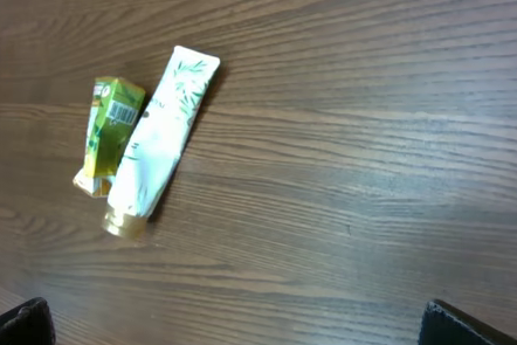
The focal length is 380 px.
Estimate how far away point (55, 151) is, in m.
0.53
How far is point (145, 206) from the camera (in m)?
0.41
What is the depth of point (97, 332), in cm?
48.4
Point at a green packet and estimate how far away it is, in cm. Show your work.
Position in the image: (118, 95)
Edges: (105, 176), (121, 79)
Size in pixels = √((121 − 105)² + (176 − 79)²) = 98 px
Actual size ≈ 10.7 cm
Depth = focal length × actual size / size in pixels = 380 × 10.7 / 98 = 41.5 cm
